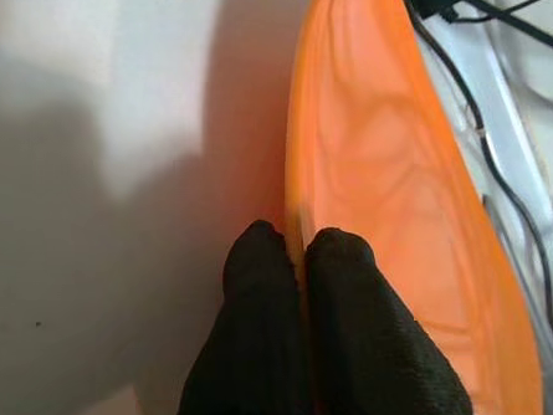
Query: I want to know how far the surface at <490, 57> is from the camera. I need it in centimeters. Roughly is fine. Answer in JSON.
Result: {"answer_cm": 42}
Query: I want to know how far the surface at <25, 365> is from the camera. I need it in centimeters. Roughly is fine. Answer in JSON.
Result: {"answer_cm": 7}
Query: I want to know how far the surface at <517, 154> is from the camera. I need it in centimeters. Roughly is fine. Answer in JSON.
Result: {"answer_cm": 45}
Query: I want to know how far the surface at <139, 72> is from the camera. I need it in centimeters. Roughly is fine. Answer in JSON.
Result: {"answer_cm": 11}
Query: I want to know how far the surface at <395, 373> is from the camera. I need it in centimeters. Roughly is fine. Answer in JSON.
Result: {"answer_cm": 6}
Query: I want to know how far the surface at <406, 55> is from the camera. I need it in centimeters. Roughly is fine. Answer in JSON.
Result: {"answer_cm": 20}
